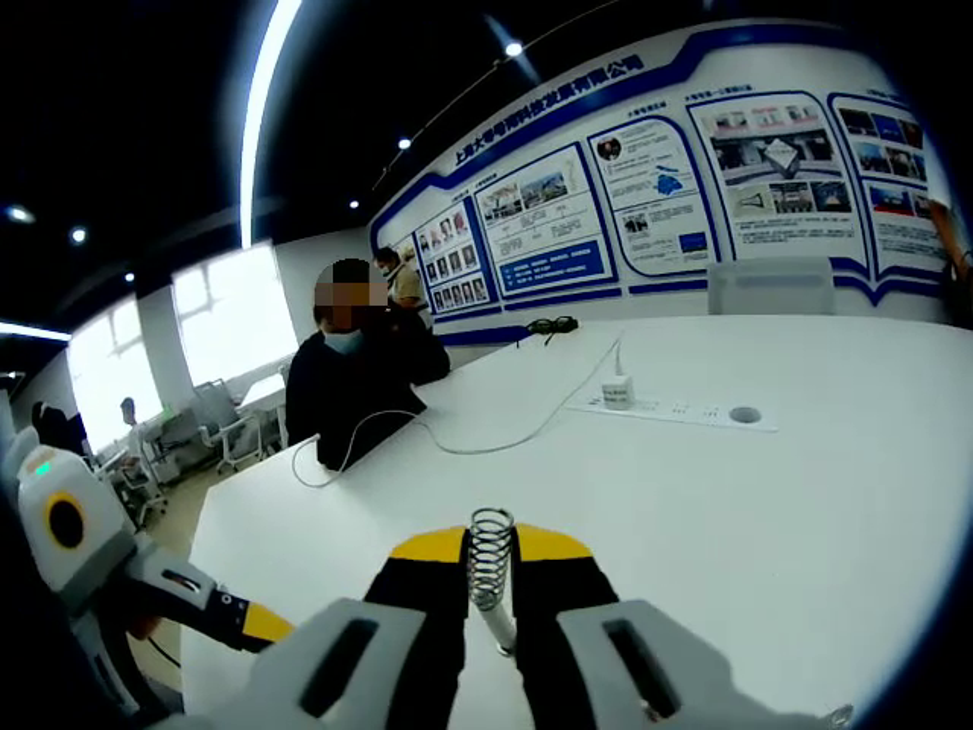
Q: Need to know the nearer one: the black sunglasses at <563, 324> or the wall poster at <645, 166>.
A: Of the black sunglasses at <563, 324> and the wall poster at <645, 166>, the camera is closer to the black sunglasses.
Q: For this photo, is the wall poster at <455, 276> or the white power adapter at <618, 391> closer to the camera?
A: Comparing the wall poster at <455, 276> and the white power adapter at <618, 391>, the smaller distance from the camera belongs to the white power adapter.
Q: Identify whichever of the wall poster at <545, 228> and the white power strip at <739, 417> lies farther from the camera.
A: Depth comparison of the wall poster at <545, 228> and the white power strip at <739, 417>: the farther is the wall poster.
